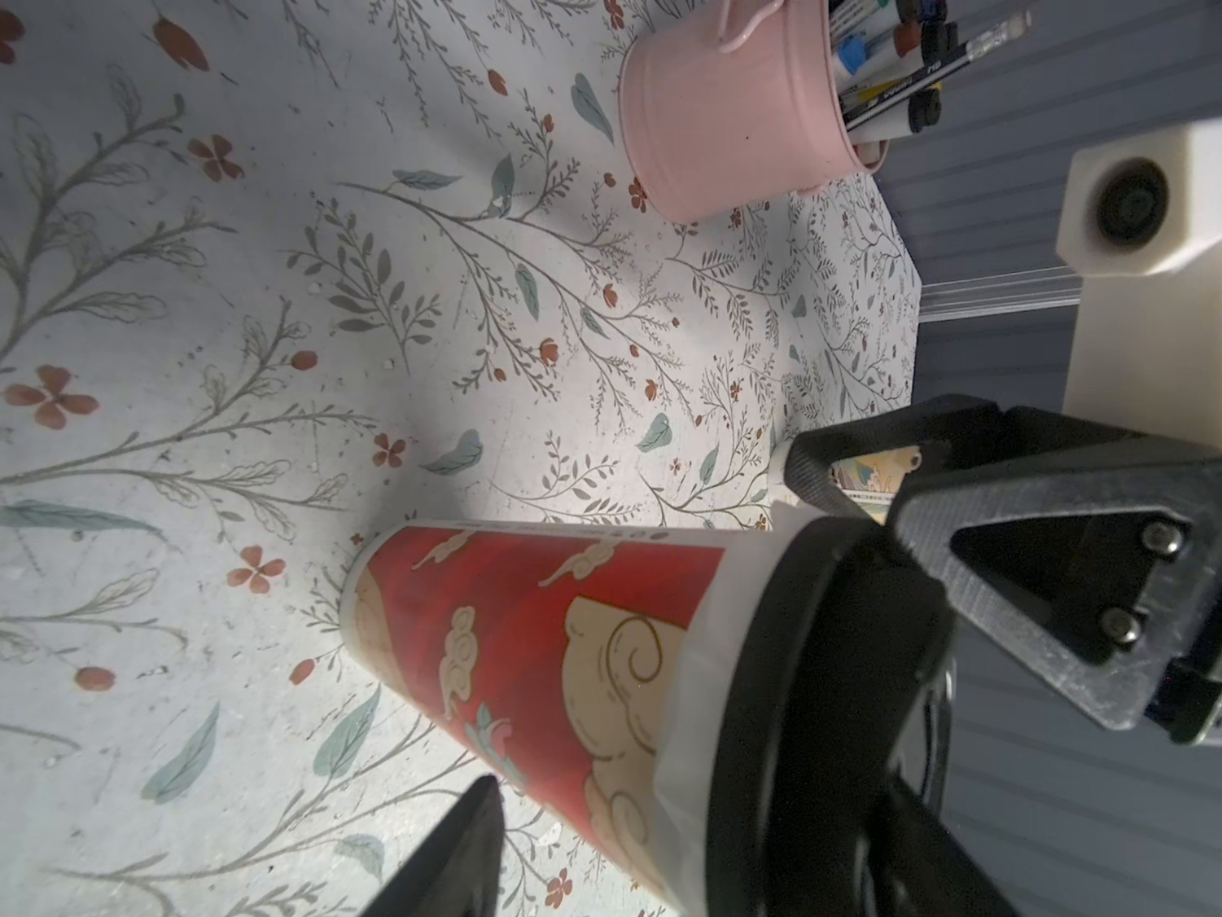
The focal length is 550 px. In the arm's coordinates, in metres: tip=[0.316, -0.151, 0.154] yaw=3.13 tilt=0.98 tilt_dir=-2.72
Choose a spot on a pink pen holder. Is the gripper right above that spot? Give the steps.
Pink pen holder: at (729, 110)
Spot straight below the gripper: (676, 799)
Gap right in the picture: about 0.166 m
Gap up in the picture: about 0.198 m
Picture right, in the arm's axes = (cos(yaw), sin(yaw)) = (cos(3.13), sin(3.13)) = (-1.000, 0.012)
Picture up, in the arm's axes = (-sin(yaw), cos(yaw)) = (-0.012, -1.000)
Move = gap right * picture right + gap up * picture up = 0.166 * (-1.000, 0.012) + 0.198 * (-0.012, -1.000) = (-0.168, -0.196) m
Target = tip + move = (0.316, -0.151) + (-0.168, -0.196) = (0.148, -0.347) m
Distance to move = sqrt((-0.168)^2 + (-0.196)^2) = 0.258 m
Lined up (within 0.02 m)? 0.258 >= 0.02, so no
